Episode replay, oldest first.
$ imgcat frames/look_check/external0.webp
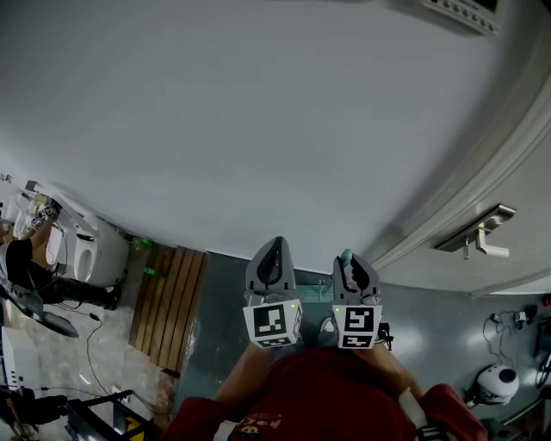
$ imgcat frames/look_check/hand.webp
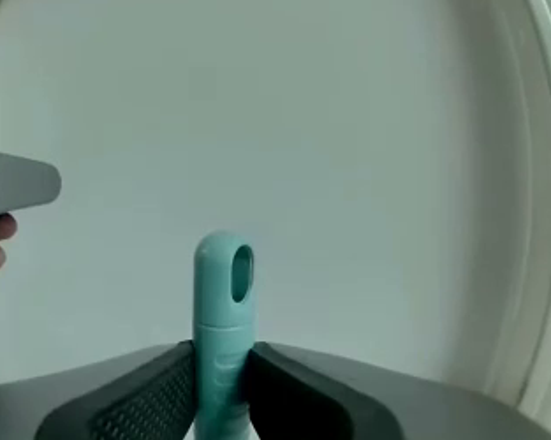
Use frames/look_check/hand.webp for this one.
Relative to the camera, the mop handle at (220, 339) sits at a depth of 9.5 cm.
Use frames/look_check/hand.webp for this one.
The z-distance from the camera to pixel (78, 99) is 32.2 cm.
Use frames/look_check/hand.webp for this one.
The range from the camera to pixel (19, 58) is 45.6 cm.
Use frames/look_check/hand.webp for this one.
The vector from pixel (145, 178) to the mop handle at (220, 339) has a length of 22.9 cm.
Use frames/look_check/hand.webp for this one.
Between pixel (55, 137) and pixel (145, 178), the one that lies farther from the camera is pixel (55, 137).
